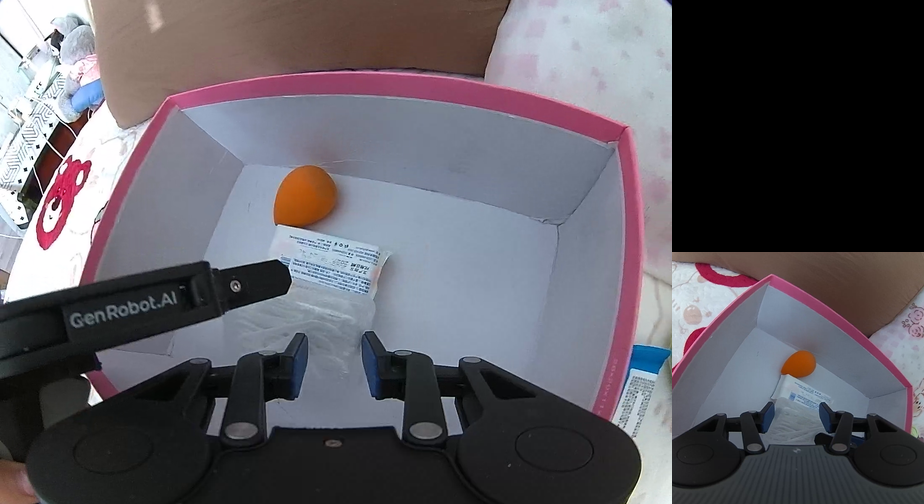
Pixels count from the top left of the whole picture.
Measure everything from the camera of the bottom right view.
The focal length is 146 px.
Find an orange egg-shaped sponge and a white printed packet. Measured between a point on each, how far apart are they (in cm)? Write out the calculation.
Orange egg-shaped sponge: at (799, 366), depth ~ 20.4 cm
White printed packet: at (804, 393), depth ~ 20.0 cm
Offset in the image plane ~ 3.8 cm
Depth offset = 20.4 - 20.0 = 0.4 cm
Total distance = sqrt(offset in the image plane**2 + depth offset**2) = sqrt(3.8**2 + 0.4**2) = 3.8 cm
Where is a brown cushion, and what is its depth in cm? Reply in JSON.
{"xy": [833, 283], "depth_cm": 22.4}
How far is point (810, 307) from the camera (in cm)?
16.0
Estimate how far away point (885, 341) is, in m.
0.247
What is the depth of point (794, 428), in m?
0.191
